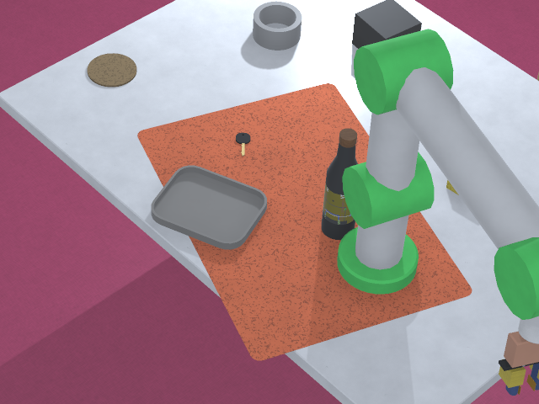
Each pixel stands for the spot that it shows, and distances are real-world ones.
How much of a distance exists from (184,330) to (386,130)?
1193 mm

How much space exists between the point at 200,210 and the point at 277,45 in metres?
0.48

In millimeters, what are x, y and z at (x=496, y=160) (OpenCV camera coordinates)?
(325, -60, 2034)

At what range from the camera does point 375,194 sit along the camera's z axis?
90.23 inches

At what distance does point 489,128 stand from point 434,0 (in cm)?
148.1

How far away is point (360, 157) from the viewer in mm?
2681

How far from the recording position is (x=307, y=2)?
9.848 ft

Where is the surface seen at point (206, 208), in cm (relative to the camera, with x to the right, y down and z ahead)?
(-11.3, 1.1, 256.9)

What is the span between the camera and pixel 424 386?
2.32 metres

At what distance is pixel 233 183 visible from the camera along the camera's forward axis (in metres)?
2.60

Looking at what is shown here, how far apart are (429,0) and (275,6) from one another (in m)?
1.34

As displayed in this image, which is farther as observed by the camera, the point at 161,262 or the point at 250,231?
the point at 161,262

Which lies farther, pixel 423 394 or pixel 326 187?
pixel 326 187

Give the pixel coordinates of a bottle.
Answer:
(334, 194)

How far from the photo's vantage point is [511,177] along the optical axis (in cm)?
202.1

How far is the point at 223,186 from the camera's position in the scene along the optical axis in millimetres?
2609

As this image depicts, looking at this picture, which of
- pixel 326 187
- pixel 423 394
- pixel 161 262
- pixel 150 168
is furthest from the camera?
pixel 161 262

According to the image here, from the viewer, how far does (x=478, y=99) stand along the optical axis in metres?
2.81
